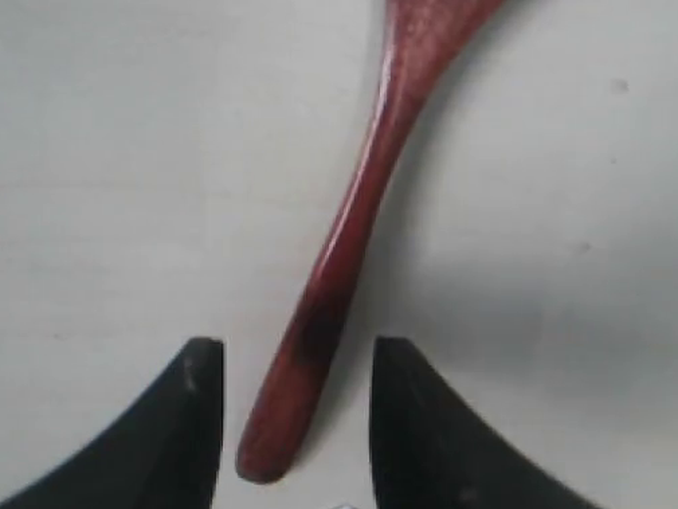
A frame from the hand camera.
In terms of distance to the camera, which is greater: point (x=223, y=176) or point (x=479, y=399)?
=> point (x=479, y=399)
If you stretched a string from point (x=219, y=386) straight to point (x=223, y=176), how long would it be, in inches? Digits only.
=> 2.0
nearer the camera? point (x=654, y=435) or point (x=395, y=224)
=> point (x=395, y=224)
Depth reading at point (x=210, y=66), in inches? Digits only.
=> 5.2
